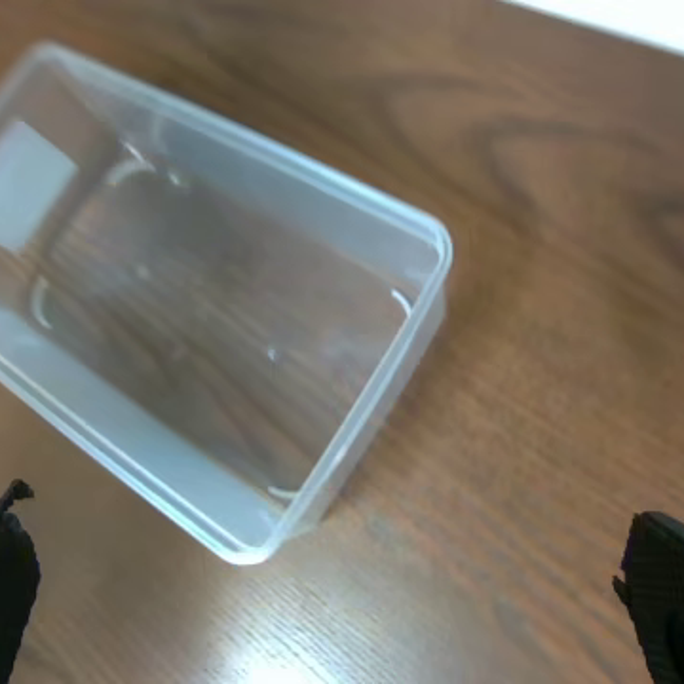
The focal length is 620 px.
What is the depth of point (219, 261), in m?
0.432
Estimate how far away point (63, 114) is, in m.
0.421
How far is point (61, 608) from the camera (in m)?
0.398
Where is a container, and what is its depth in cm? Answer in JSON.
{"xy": [183, 284], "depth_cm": 43.5}
